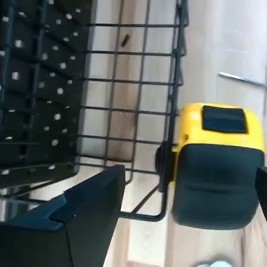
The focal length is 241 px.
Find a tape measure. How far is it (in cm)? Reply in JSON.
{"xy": [217, 163], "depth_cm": 12.7}
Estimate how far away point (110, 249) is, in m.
0.284
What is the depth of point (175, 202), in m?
0.138
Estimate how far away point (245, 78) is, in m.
0.256
